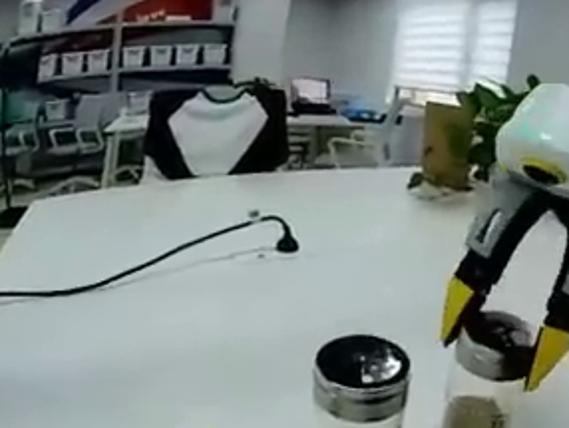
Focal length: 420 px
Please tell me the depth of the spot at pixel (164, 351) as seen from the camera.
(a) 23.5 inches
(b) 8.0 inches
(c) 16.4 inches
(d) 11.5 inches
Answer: c
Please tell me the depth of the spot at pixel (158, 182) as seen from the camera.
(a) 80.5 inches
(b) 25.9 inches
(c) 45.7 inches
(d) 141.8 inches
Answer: c
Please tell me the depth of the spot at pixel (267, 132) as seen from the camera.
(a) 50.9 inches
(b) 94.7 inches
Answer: a
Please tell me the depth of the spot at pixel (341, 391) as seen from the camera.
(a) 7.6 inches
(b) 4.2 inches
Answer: a
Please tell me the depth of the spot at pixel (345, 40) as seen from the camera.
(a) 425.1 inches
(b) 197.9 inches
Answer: b
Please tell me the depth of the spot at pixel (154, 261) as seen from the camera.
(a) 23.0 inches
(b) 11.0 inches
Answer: a
